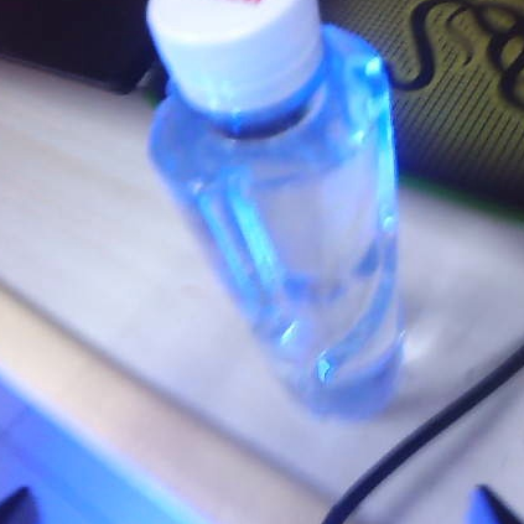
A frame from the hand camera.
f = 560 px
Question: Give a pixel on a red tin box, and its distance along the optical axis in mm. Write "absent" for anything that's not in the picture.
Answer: absent

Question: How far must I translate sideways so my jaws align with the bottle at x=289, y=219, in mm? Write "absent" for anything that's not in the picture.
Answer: 4 millimeters right

